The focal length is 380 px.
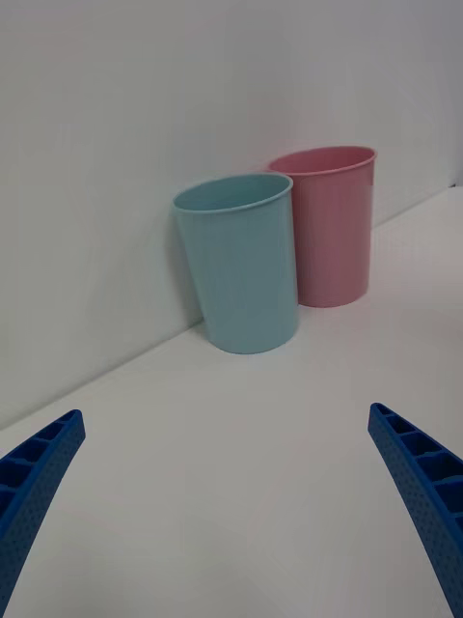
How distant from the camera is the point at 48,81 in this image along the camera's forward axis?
411 mm

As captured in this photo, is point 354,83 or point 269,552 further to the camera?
point 354,83

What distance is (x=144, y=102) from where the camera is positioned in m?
0.475

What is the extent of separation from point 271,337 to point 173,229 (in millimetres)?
216

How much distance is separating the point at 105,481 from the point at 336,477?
25.0 centimetres

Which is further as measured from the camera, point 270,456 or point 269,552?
point 270,456

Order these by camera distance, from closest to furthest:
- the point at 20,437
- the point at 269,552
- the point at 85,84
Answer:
the point at 269,552
the point at 85,84
the point at 20,437

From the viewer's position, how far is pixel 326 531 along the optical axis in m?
0.330

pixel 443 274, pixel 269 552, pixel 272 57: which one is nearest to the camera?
pixel 269 552

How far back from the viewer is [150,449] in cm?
44.7

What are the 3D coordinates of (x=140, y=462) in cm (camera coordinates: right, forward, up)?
(-10.4, 43.5, -17.4)

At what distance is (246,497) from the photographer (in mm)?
372

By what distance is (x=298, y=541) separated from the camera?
327 millimetres

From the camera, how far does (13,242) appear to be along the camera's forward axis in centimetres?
44.8

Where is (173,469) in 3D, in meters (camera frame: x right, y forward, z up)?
(-0.063, 0.417, -0.175)

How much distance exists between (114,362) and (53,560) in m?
0.280

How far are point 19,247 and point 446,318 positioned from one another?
1.908 ft

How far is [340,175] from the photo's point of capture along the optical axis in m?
0.508

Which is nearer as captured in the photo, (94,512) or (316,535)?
(316,535)

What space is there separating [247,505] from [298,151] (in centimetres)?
55.1

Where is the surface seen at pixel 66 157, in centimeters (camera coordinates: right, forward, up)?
(-19.5, 44.8, 18.2)

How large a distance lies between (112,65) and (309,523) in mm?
532

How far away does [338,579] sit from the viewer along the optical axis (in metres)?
0.297
